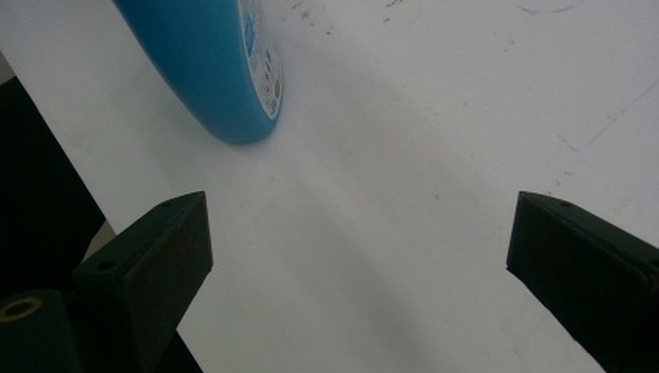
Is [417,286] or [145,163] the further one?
[145,163]

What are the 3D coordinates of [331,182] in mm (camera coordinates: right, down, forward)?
(2, -2, 207)

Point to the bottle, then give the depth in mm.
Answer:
(210, 70), 141 mm

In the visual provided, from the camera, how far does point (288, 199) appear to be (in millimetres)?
206

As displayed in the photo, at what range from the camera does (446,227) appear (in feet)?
0.646

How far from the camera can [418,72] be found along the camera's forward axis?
22.4 centimetres

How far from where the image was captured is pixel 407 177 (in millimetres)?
206

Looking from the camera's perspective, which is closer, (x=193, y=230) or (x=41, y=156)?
(x=193, y=230)

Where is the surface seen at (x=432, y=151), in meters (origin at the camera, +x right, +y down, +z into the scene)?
(0.064, -0.021, 0.209)

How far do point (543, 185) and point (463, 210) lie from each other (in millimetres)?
50

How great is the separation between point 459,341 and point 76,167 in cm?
25.4

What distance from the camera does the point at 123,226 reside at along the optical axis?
0.676 feet

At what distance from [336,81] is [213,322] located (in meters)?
0.166

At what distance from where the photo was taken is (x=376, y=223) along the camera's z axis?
0.200m

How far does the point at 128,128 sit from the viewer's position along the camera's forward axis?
0.221 meters

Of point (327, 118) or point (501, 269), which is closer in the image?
point (501, 269)

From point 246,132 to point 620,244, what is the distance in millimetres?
172

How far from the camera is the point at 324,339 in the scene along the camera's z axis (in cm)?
18.5
